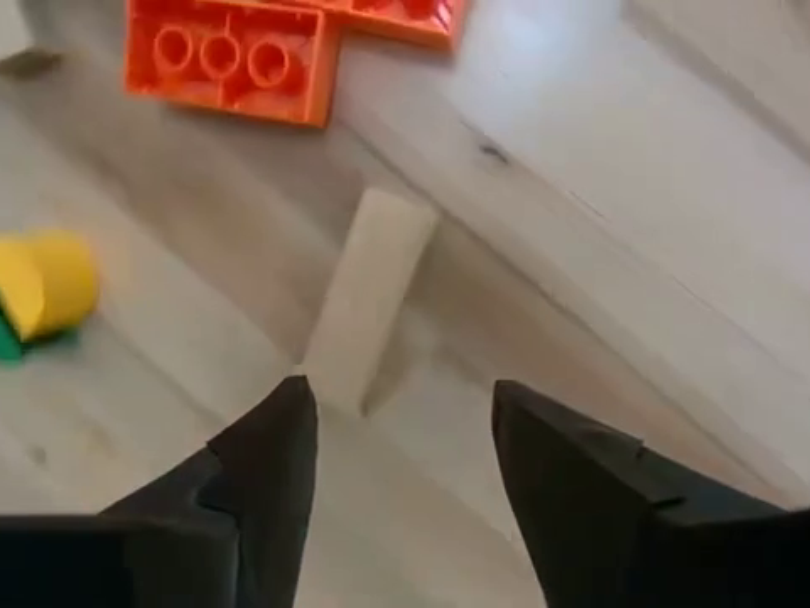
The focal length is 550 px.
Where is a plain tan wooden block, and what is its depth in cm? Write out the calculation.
Location: (392, 228)
Edge pixels: (326, 403), (403, 200)
Size in pixels = √((403 - 326)² + (403 - 200)²) = 217 px
Physical size ≈ 7.5 cm
Distance = focal length · physical size / size in pixels = 550 · 7.5 / 217 = 19.0 cm
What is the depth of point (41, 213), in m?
0.22
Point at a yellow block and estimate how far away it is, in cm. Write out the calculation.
Location: (36, 264)
Edge pixels: (25, 234), (55, 329)
Size in pixels = √((55 - 25)² + (329 - 234)²) = 100 px
Physical size ≈ 3.6 cm
Distance = focal length · physical size / size in pixels = 550 · 3.6 / 100 = 19.8 cm
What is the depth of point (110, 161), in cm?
21.0
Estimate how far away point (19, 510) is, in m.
0.26
